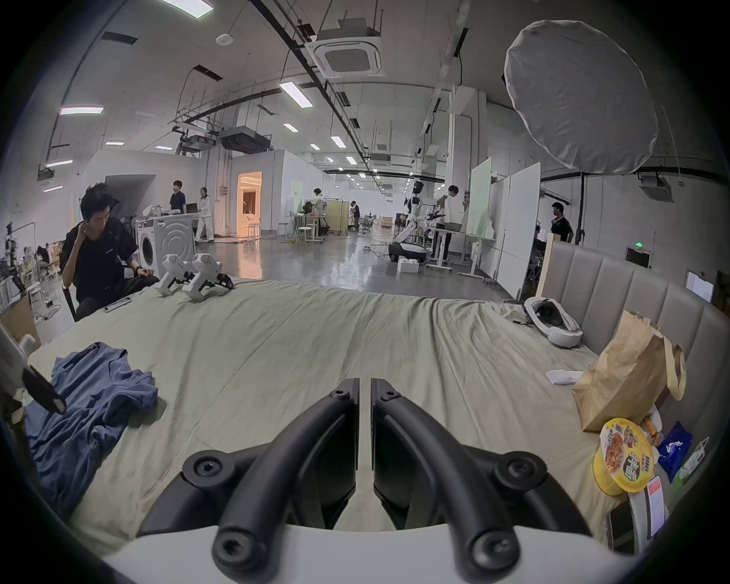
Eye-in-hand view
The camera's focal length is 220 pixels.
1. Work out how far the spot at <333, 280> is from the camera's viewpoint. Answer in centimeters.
About 286.4 centimeters.
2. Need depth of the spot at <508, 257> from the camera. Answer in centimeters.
About 259.9 centimeters.
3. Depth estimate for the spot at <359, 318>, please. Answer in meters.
About 0.673 meters.
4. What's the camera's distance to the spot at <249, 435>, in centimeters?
About 25.4 centimeters.
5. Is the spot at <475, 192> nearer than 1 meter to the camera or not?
No.
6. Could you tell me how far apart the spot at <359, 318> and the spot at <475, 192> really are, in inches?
About 161.7 inches.
